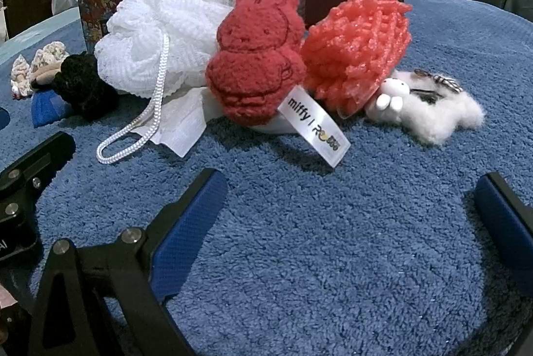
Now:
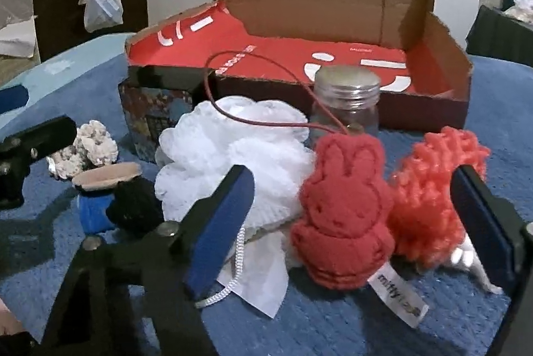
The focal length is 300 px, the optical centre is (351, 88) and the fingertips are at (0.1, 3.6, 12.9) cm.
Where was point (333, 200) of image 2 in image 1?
[242, 22]
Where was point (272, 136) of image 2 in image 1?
out of view
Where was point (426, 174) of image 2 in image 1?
[340, 14]
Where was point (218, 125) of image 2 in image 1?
out of view
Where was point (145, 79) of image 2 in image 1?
out of view
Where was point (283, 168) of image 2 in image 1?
[207, 16]
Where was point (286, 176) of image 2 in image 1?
[208, 22]
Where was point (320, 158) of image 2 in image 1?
[237, 0]
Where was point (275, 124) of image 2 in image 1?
out of view
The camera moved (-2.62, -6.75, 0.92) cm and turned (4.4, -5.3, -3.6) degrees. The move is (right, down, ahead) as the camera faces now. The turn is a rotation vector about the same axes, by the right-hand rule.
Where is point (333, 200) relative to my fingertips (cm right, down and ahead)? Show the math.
Same point in image 1: (242, 22)
Lens distortion: small
Corrected for the turn = (242, 22) rotated by (-4.4, 5.3, 3.6) degrees = (277, 42)
Shift in y = 42 - 200 = -158 px
Pixels from centre = 42 - 88 = -46 px
Depth = (focal length * move down - pixels from centre * move ahead) / shift = (300 * (-6.75) - (-46) * 0.92) / (-158) = (-2025 - (-42.32)) / (-158) = -1982.68 / (-158) = 12.5 cm
Right of the camera ~ -0.8 cm
Down from the camera ~ 4.9 cm
Offset = (right, down, depth) - fingertips = (-0.8, 4.9, 12.5) - (0.1, 3.6, 12.9) = (-0.9, 1.3, -0.4) cm
Between the fingers? maybe
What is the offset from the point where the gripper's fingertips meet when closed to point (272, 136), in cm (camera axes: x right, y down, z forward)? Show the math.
Same point in image 1: out of view, so can't triangulate
Estimated depth ~ 14.3 cm
Right of the camera ~ -3.9 cm
Down from the camera ~ 2.4 cm
Offset = (right, down, depth) - fingertips = (-3.9, 2.4, 14.3) - (0.1, 3.6, 12.9) = (-4.0, -1.2, 1.4) cm
Between the fingers? no
